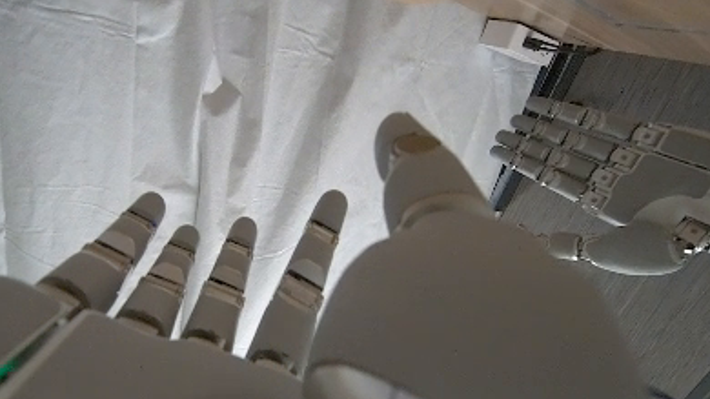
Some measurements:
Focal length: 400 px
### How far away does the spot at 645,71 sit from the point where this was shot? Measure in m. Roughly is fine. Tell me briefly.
The camera is separated from the spot at 645,71 by 1.98 meters.

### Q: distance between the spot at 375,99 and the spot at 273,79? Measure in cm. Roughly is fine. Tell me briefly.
Taking depth into account, the spot at 375,99 and the spot at 273,79 are 23 centimeters apart.

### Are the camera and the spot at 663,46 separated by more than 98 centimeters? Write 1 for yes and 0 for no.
0

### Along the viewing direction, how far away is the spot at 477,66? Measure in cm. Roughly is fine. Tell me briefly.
From the lens, the spot at 477,66 is about 101 centimeters away.

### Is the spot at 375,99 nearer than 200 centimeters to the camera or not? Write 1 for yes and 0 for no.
1

